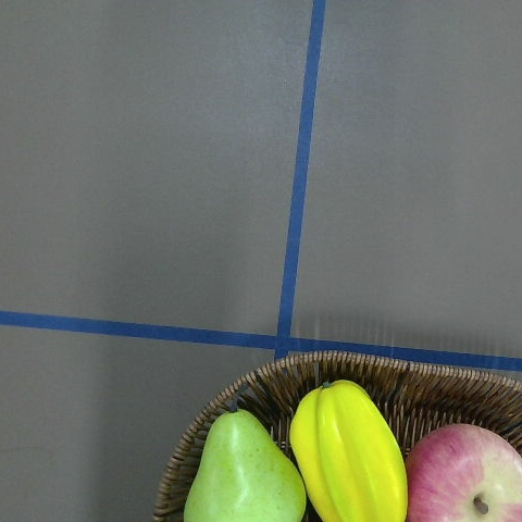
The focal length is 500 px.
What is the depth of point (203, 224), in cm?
38.3
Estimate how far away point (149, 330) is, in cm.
37.3
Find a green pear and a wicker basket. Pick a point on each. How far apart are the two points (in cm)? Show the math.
Green pear: at (247, 481), depth ≈ 30.6 cm
Wicker basket: at (421, 397), depth ≈ 36.4 cm
Offset across the image ≈ 12.2 cm
Depth offset = 36.4 - 30.6 = 5.8 cm
Total distance = √(offset across the image² + depth offset²) = √(12.2² + 5.8²) = 13.5 cm
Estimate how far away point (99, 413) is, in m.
0.36
